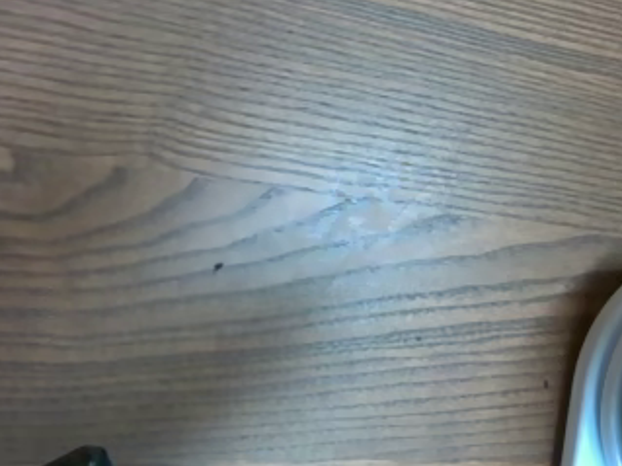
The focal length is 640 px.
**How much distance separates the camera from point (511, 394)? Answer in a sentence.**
In this image, the depth of point (511, 394) is roughly 297 mm.

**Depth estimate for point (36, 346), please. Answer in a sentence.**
The range from the camera to point (36, 346) is 268 mm.

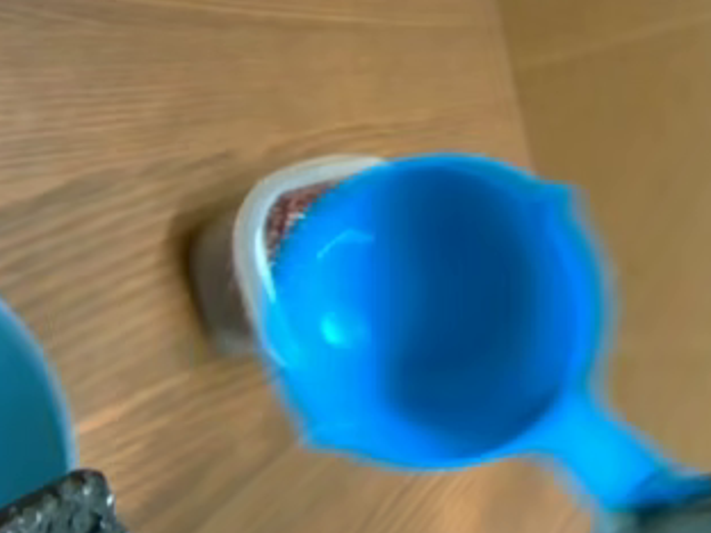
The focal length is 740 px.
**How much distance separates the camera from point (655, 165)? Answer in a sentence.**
In this image, the depth of point (655, 165) is roughly 801 mm.

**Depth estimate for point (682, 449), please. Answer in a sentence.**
The range from the camera to point (682, 449) is 853 mm.

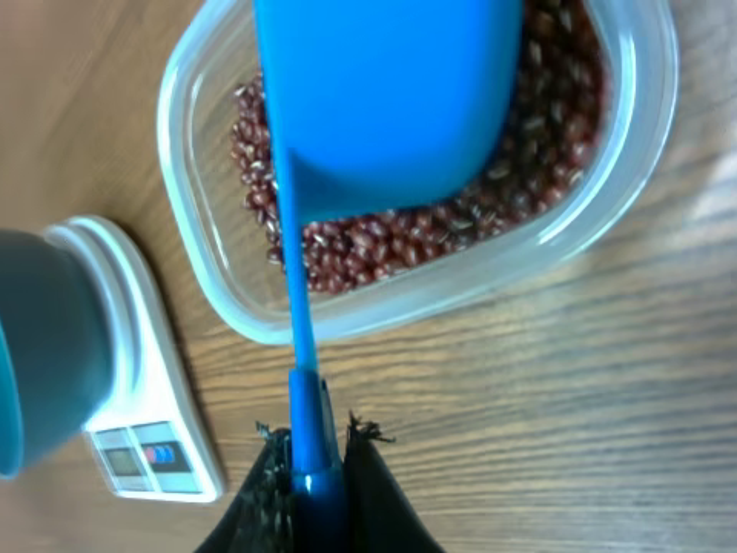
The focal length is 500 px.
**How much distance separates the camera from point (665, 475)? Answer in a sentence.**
In this image, the depth of point (665, 475) is roughly 172 mm.

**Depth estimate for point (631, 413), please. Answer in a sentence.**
The range from the camera to point (631, 413) is 175 mm.

